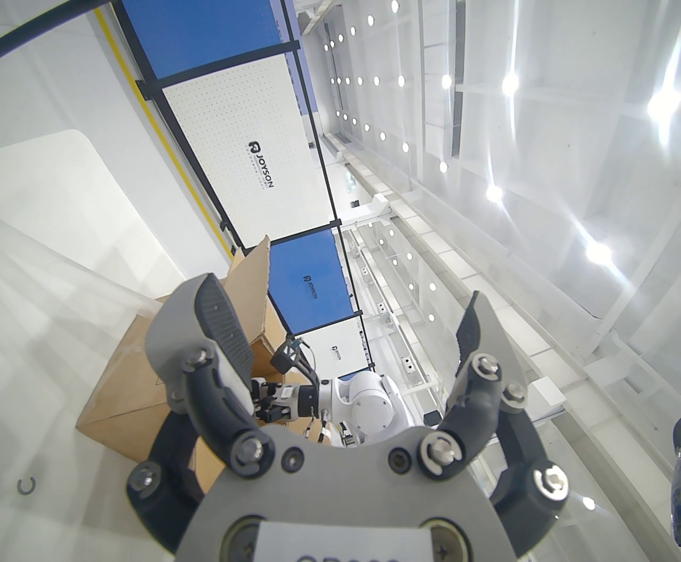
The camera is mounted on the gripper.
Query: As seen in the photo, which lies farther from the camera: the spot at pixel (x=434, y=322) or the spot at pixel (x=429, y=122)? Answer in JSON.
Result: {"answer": "spot at pixel (x=434, y=322)"}
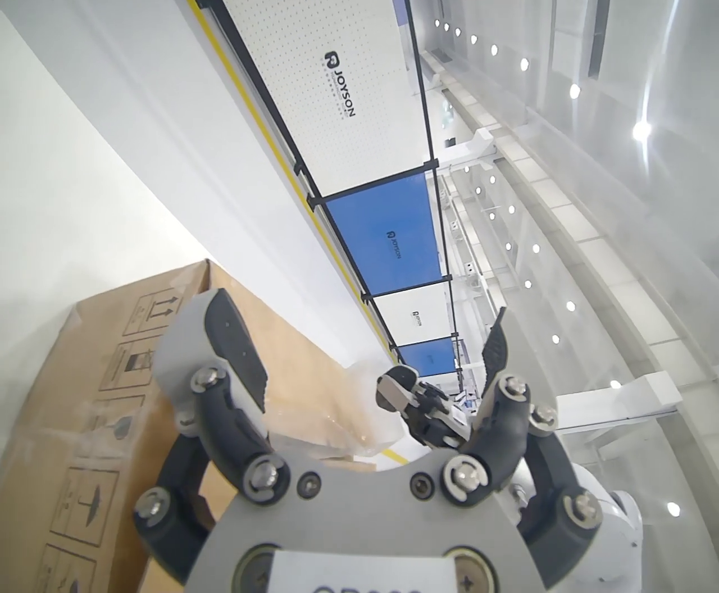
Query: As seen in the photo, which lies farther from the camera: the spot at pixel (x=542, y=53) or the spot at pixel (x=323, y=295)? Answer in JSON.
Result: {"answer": "spot at pixel (x=542, y=53)"}
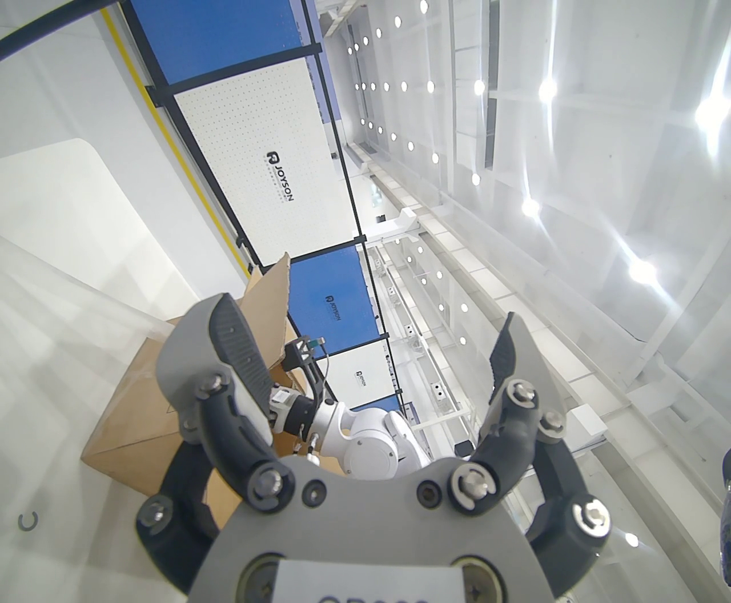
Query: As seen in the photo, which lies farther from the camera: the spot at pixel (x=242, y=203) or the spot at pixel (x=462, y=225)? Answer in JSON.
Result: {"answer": "spot at pixel (x=462, y=225)"}
